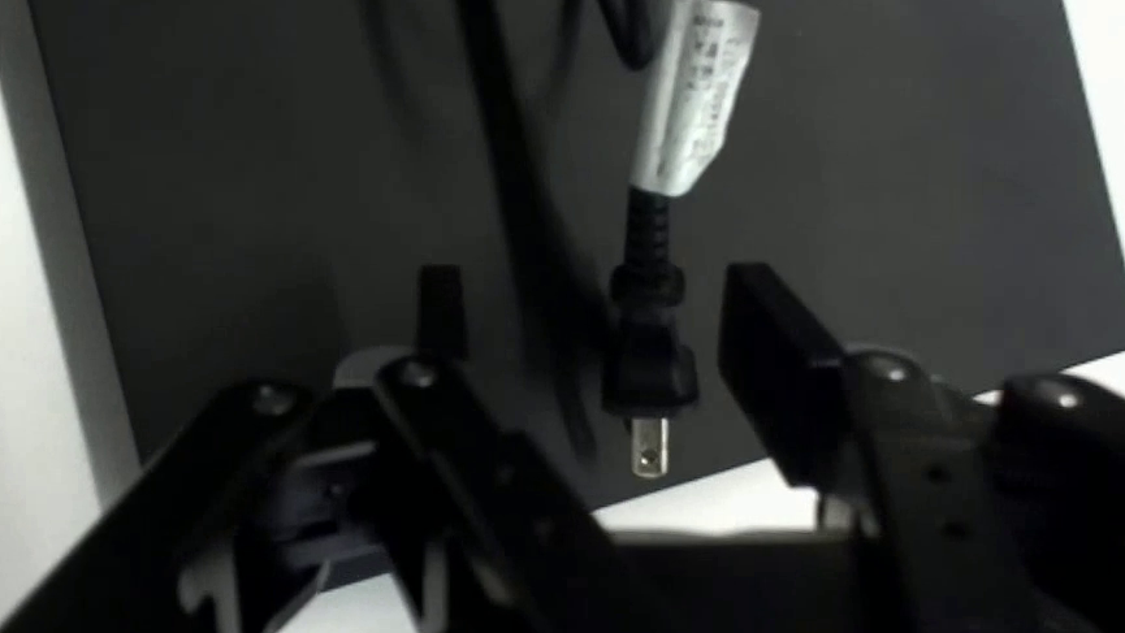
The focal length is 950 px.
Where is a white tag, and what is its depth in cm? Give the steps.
Pixel: (696, 77)
Edges: (648, 87), (733, 106)
Size in the image = √((733 − 648)² + (106 − 87)²) = 87 px
Actual size ≈ 1.5 cm
Distance = focal length × actual size ÷ size in the image = 950 × 1.5 ÷ 87 = 16.4 cm
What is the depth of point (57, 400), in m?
0.200
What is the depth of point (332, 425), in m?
0.119
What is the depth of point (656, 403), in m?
0.180
